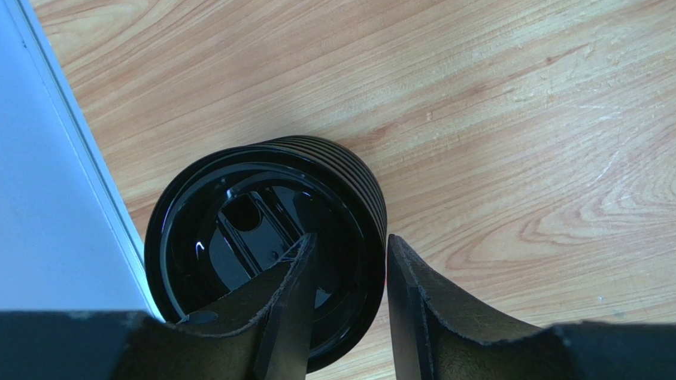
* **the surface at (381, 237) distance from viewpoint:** 5.8 in
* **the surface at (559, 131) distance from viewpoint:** 7.7 in
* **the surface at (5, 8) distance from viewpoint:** 11.9 in
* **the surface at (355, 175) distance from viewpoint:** 6.8 in
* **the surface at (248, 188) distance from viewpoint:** 6.0 in
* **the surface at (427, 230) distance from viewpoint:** 8.6 in
